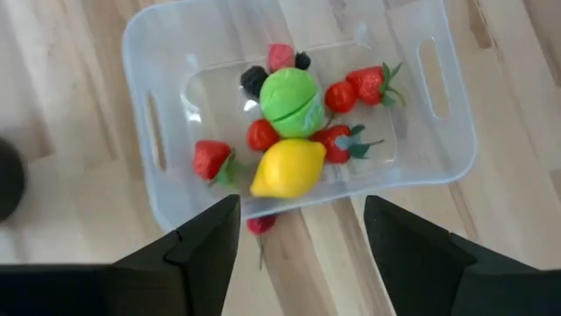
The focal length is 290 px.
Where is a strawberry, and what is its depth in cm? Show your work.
Pixel: (337, 137)
Edge pixels: (343, 125), (351, 156)
Size in the image = √((351 − 343)² + (156 − 125)²) = 32 px
True size ≈ 2.5 cm
Distance from the camera = focal length × true size / size in the image = 290 × 2.5 / 32 = 22.7 cm
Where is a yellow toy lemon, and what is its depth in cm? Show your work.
Pixel: (291, 165)
Edge pixels: (258, 168), (322, 168)
Size in the image = 322 − 258 = 64 px
True size ≈ 4.8 cm
Distance from the camera = focal length × true size / size in the image = 290 × 4.8 / 64 = 21.8 cm
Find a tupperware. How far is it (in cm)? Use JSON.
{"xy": [195, 40], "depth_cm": 24.2}
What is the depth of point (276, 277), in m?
0.236
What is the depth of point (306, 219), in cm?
24.0
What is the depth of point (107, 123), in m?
0.234
